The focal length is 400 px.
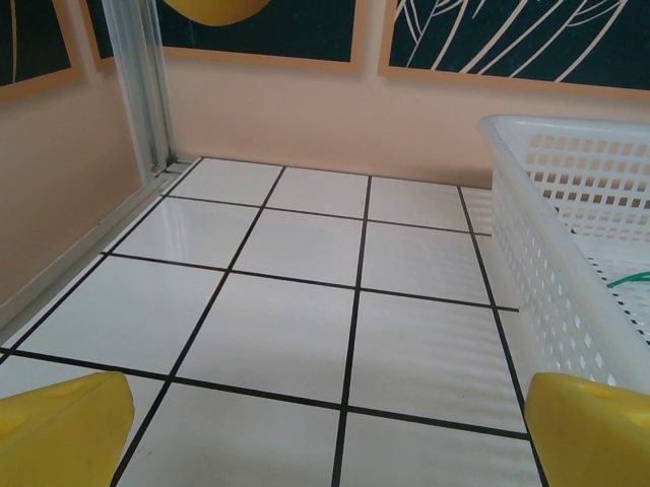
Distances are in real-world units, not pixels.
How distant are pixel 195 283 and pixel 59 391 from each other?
21.6 cm

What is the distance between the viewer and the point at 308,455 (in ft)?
0.641

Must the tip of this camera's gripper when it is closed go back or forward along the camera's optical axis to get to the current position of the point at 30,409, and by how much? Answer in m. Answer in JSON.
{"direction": "back", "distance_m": 0.020}

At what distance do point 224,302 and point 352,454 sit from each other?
133 mm

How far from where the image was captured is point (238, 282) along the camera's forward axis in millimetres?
298

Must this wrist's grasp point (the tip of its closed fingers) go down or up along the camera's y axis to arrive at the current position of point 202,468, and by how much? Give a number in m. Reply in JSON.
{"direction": "down", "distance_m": 0.070}

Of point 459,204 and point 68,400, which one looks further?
point 459,204

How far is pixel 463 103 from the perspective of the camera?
438 millimetres

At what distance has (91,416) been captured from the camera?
0.081 metres

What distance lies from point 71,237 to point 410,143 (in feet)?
1.211

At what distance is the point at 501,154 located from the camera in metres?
0.258

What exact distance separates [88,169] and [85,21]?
14.1 cm

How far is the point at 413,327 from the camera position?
0.885 feet

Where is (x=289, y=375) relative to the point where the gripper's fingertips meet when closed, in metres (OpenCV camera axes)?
(-0.021, 0.041, 0.139)

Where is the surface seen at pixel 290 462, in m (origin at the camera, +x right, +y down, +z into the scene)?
(-0.015, 0.104, 0.192)

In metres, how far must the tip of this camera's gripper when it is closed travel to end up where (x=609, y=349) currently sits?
0.098

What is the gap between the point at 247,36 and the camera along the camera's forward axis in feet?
1.430

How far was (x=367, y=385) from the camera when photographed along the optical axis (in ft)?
0.756

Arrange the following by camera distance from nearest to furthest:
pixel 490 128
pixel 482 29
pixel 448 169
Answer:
pixel 490 128 < pixel 482 29 < pixel 448 169

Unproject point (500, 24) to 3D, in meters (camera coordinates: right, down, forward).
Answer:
(0.176, -0.220, 0.395)

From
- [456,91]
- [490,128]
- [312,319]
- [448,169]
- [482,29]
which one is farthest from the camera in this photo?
[448,169]

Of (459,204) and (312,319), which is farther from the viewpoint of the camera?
(459,204)

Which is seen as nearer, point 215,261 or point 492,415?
point 492,415

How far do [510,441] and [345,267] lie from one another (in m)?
0.162

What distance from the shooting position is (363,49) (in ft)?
1.397

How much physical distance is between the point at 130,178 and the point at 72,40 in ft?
0.498

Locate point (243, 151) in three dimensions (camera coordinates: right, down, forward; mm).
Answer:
(-101, -119, 508)
